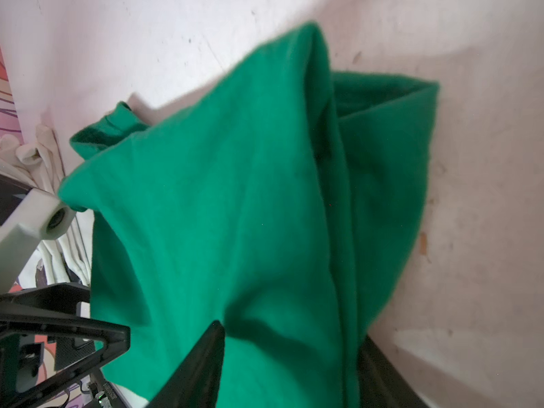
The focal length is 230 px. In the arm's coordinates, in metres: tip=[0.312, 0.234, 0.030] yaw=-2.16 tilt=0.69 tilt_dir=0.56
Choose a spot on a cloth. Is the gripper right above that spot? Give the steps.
Cloth: at (30, 163)
Going straight down, the gripper lands at: (278, 333)
Offset right in the image ≈ -0.391 m
Offset up in the image ≈ 0.055 m
Image right, in the arm's axes = (cos(yaw), sin(yaw)) = (cos(-2.16), sin(-2.16)) = (-0.556, -0.831)
Image up, in the arm's axes = (-sin(yaw), cos(yaw)) = (0.831, -0.556)
Move = offset right · image right + offset up · image up = -0.391 · (-0.556, -0.831) + 0.055 · (0.831, -0.556) = (0.263, 0.294) m
New position = tip + move = (0.312, 0.234) + (0.263, 0.294) = (0.575, 0.528) m
Distance to move = √(0.263² + 0.294²) = 0.394 m
Lined up (within 0.02 m)? 0.394 ≥ 0.02, so no
